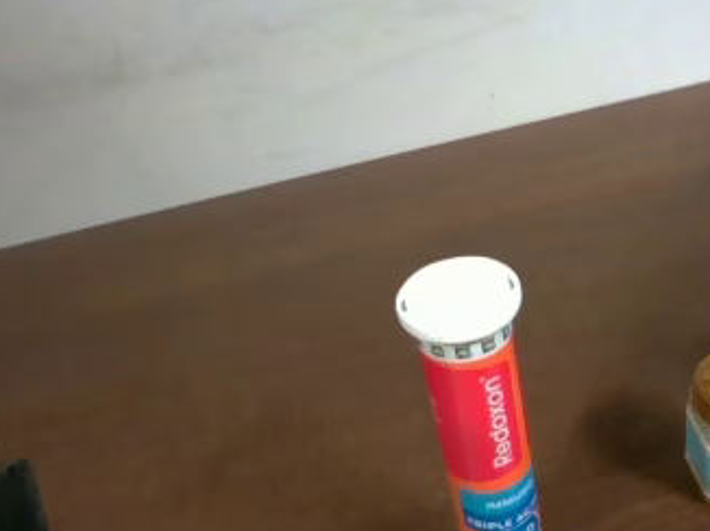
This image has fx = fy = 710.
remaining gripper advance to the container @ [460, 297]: 8.6cm
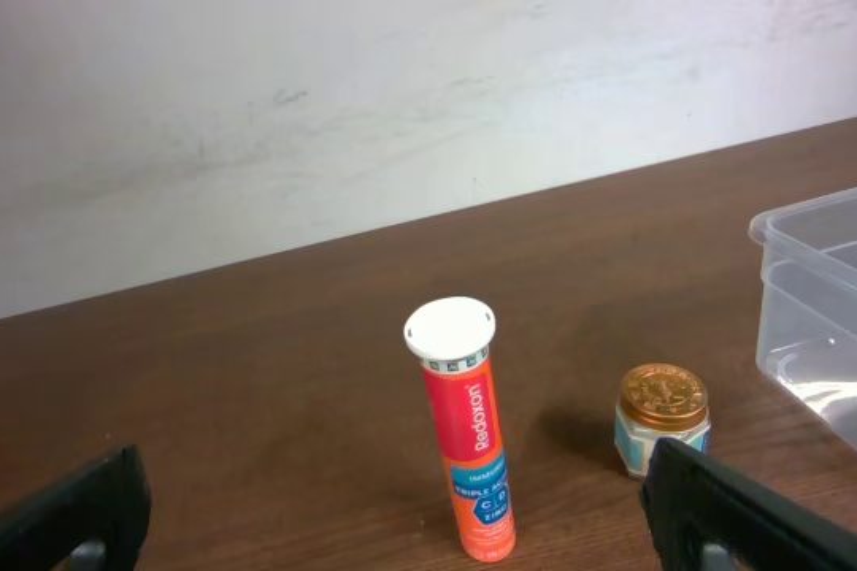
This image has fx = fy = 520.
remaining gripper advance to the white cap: 8.6cm
